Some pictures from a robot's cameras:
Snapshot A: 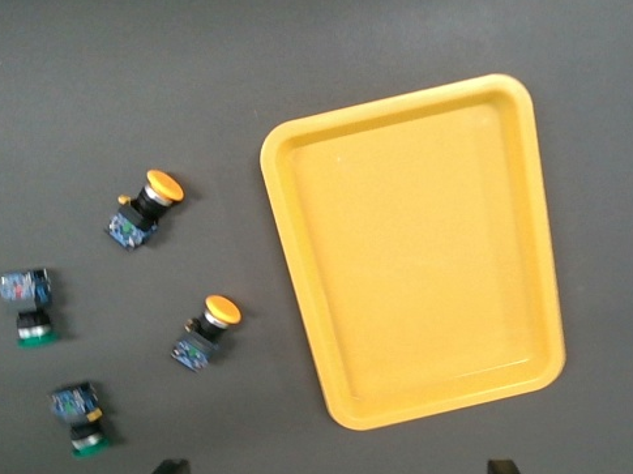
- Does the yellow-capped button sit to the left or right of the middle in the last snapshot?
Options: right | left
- left
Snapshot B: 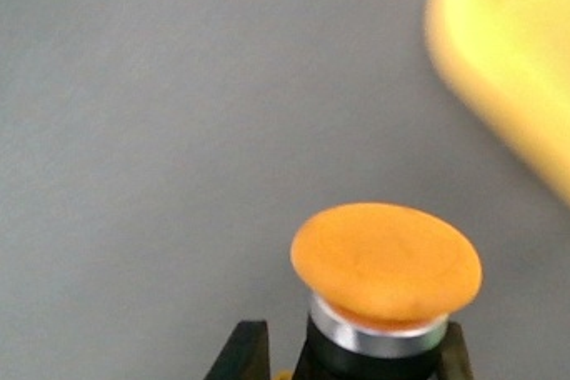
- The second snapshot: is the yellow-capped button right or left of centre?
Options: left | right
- right
